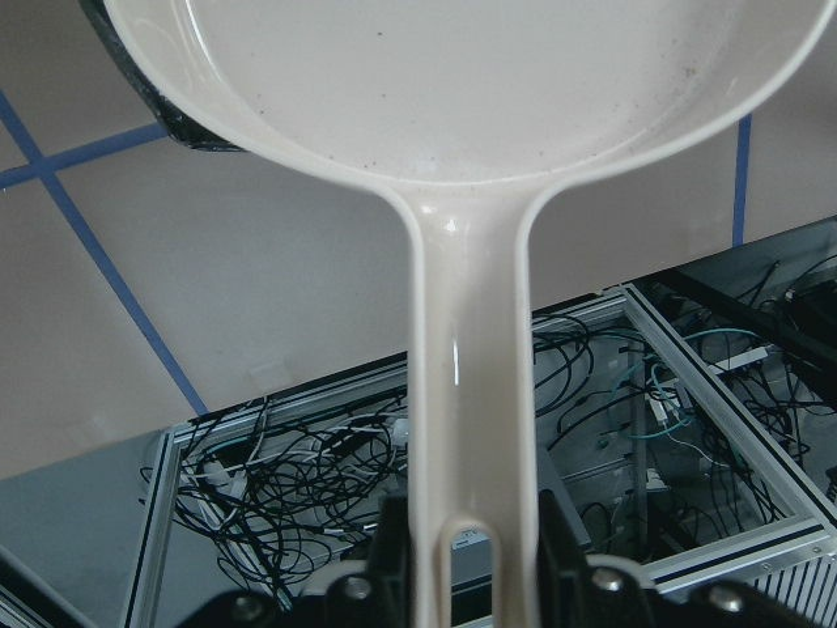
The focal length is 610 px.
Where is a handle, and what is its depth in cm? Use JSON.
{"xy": [472, 438], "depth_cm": 14.4}
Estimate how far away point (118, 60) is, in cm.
23.3
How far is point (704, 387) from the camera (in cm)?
99.9
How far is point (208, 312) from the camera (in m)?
0.47
